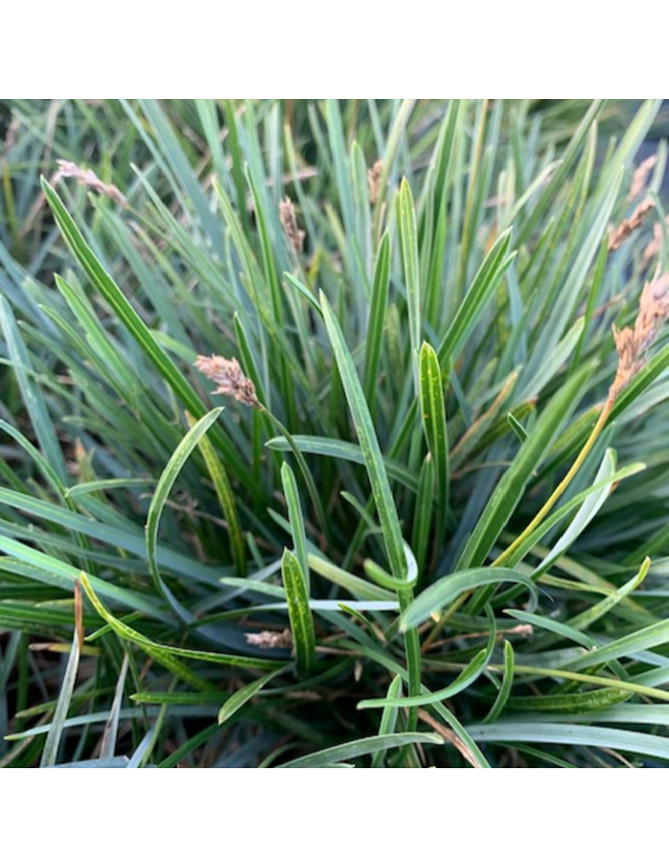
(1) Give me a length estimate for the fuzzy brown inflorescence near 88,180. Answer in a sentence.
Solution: From one end to the other, the fuzzy brown inflorescence near 88,180 is roughly 2 cm.
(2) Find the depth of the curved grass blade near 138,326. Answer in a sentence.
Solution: The z-distance from the camera to the curved grass blade near 138,326 is 25 cm.
